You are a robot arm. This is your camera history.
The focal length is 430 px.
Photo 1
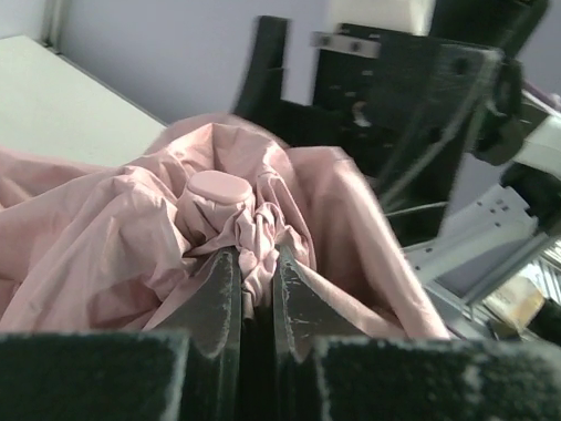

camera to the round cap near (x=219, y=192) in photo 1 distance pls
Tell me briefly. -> That's 5.1 inches.
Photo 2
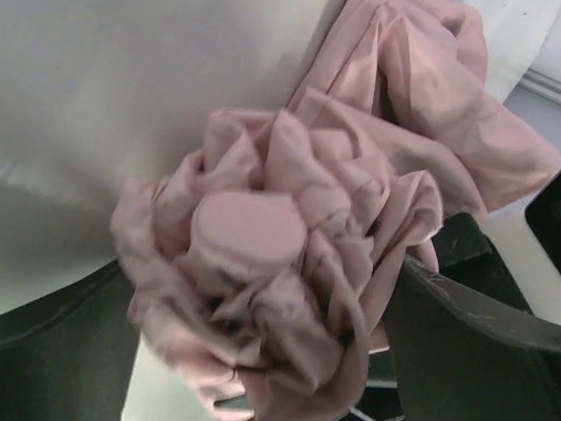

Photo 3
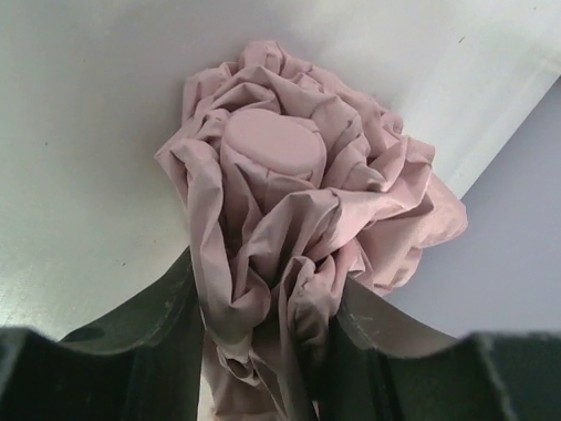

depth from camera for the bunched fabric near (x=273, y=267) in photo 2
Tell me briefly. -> 3.7 inches from the camera.
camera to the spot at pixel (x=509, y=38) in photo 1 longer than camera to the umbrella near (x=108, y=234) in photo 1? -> Yes
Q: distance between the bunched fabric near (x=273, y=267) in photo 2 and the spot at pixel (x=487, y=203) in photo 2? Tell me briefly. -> About 5.3 inches.
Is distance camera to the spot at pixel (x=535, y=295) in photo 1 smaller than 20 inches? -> No
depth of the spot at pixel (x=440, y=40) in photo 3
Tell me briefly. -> The camera is 9.1 inches from the spot at pixel (x=440, y=40) in photo 3.
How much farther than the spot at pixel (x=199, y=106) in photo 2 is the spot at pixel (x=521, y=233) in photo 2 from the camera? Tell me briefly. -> The spot at pixel (x=521, y=233) in photo 2 is farther by 2.4 inches.
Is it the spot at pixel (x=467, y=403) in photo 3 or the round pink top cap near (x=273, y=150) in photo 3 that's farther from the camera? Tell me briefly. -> The round pink top cap near (x=273, y=150) in photo 3 is the more distant one.
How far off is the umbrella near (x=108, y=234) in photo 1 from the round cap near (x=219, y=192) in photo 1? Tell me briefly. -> My estimate is 1.4 inches.
